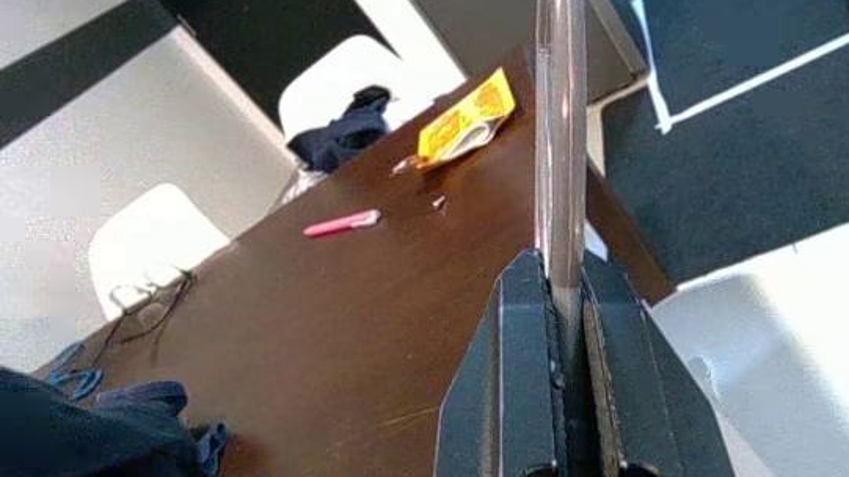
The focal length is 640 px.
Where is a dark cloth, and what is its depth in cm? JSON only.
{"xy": [325, 148], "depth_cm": 108.0}
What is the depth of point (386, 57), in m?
1.25
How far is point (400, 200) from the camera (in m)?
0.64
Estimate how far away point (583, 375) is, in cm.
8.4
